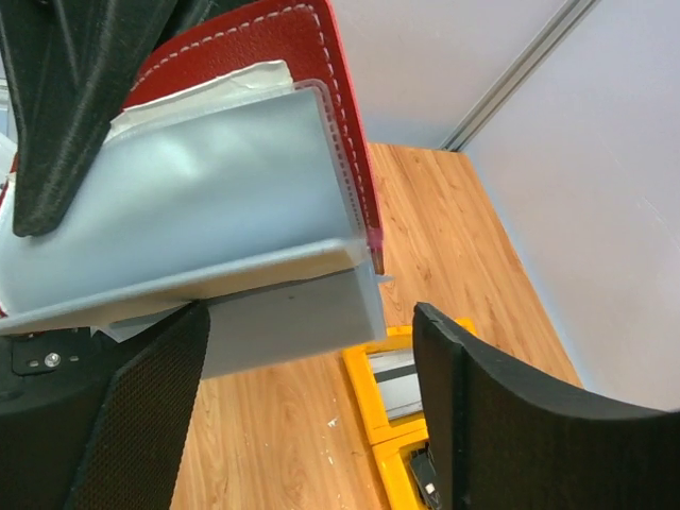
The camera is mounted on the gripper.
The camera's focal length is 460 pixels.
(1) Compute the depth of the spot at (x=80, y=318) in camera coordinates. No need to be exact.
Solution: Roughly 111 millimeters
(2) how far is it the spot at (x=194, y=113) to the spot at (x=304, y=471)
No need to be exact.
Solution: Roughly 493 millimeters
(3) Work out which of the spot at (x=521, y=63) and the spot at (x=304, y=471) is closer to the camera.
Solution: The spot at (x=304, y=471)
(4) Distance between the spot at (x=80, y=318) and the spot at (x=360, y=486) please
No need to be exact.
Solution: Roughly 492 millimeters
